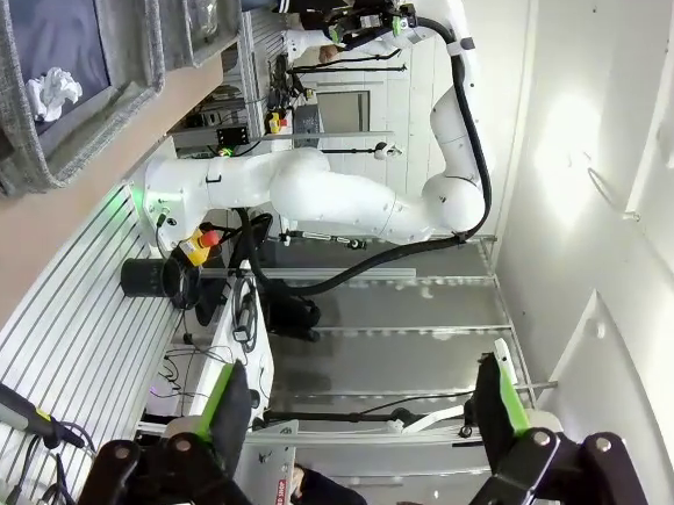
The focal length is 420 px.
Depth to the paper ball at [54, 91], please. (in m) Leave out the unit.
0.335
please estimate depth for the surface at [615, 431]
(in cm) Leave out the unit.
193.6
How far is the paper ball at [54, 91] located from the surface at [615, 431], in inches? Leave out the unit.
109.4
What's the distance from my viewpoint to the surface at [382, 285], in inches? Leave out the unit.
158.3
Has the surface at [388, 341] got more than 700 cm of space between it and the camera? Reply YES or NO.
NO.
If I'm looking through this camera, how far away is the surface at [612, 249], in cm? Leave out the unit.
210.3
